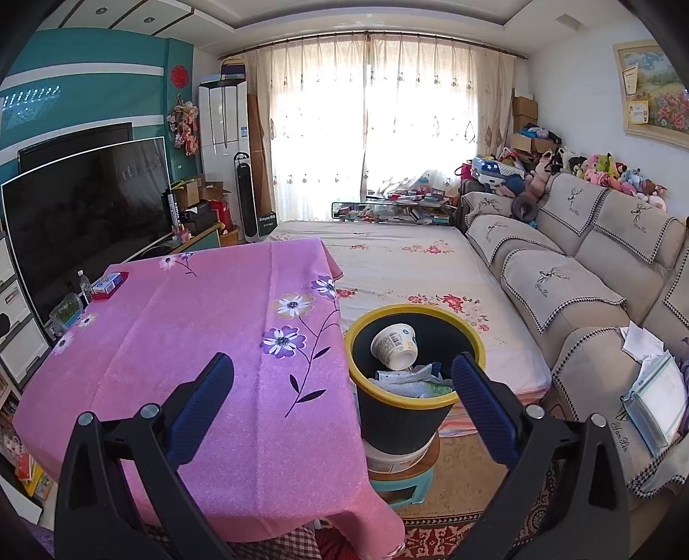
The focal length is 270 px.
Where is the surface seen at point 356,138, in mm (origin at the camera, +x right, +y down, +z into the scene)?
(154, -1547, 2577)

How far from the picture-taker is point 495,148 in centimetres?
231.0

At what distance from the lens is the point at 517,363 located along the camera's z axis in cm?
89.5

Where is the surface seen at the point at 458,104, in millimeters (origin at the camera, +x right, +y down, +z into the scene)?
(1245, -1898, 2169)

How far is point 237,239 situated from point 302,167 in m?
1.105

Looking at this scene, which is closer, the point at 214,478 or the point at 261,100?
the point at 214,478

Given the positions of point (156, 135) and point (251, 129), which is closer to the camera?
point (156, 135)

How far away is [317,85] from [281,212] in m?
1.572

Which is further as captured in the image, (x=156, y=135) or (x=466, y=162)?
(x=466, y=162)

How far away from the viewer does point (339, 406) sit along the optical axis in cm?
26.6

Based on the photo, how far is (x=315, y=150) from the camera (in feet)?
8.785

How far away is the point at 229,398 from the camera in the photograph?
0.879 feet

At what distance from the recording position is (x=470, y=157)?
244.8 cm

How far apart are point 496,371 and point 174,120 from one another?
2.998 meters

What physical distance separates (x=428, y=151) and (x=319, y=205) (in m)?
1.382

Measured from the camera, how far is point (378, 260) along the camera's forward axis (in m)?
1.796

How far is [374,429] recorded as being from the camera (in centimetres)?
43.2

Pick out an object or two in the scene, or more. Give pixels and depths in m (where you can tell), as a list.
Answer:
- beige sofa (581, 276)
- white paper cup (394, 346): 0.468 m
- flowered bed (409, 263): 1.756 m
